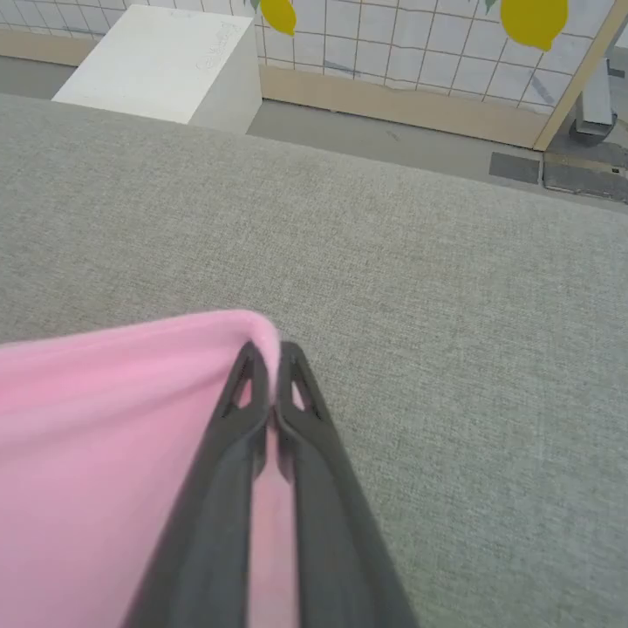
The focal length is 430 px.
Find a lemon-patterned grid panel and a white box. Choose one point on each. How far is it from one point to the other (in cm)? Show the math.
Lemon-patterned grid panel: at (439, 38), depth: about 56.2 cm
White box: at (167, 64), depth: about 61.5 cm
Offset across the image: about 37.1 cm
Depth offset = 61.5 - 56.2 = 5.3 cm
Straight-line distance = sqrt(offset across the image^2 + depth offset^2) = sqrt(37.1^2 + 5.3^2) = 37.5 cm
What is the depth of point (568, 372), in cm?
15.1
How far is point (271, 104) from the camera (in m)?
0.761
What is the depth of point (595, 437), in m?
0.140
